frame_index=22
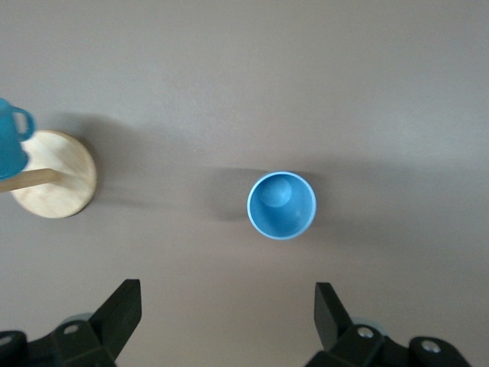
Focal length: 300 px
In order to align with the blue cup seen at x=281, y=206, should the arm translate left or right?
Right
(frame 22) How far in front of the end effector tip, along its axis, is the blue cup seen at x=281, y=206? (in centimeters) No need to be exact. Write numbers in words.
Twenty-eight centimetres
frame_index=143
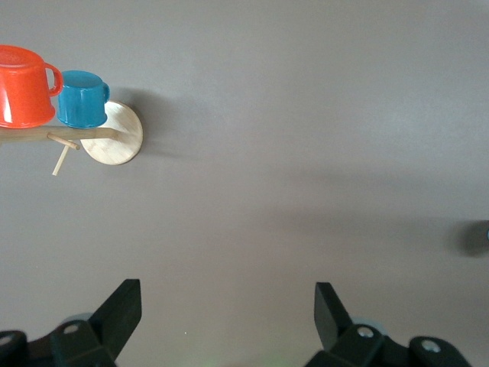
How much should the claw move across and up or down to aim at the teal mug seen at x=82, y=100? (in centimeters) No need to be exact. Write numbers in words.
Left by twenty-four centimetres, up by seventeen centimetres
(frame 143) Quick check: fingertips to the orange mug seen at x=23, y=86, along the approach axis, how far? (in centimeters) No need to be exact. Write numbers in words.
Seventeen centimetres
